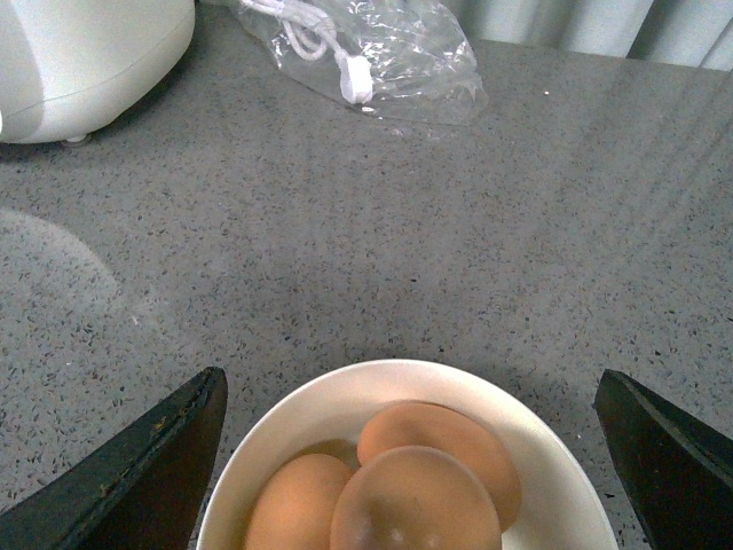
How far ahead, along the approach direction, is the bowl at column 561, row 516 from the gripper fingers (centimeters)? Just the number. 0.9
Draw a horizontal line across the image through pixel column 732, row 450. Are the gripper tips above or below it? above
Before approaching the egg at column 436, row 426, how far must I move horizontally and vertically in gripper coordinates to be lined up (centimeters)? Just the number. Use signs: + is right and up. [+1.5, -4.5]
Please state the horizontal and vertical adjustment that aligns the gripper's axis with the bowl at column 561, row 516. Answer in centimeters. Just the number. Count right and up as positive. [+5.2, -6.3]
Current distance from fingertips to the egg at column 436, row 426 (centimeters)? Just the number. 5.5
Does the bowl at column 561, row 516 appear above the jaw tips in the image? no
